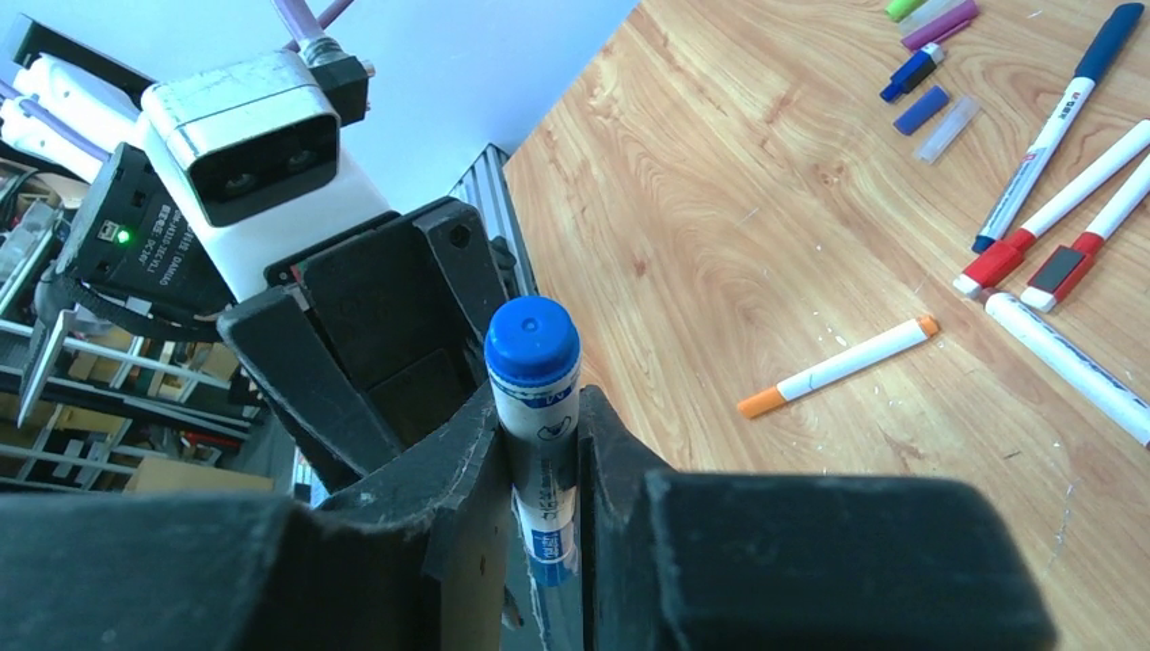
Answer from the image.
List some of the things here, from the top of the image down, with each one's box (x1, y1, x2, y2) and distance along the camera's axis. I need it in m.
- blue marker cap: [1074, 3, 1145, 83]; 0.296 m
- blue marker cap: [880, 43, 944, 103]; 0.366 m
- blue marker cap: [894, 85, 949, 136]; 0.353 m
- clear plastic cap: [915, 96, 980, 164]; 0.337 m
- red and white marker: [953, 119, 1150, 300]; 0.292 m
- red and white marker: [1020, 157, 1150, 312]; 0.270 m
- blue marker cap: [484, 296, 580, 387]; 0.090 m
- orange and white marker: [738, 315, 940, 419]; 0.315 m
- cardboard box: [69, 327, 133, 382]; 3.825 m
- cardboard box: [56, 406, 125, 435]; 3.932 m

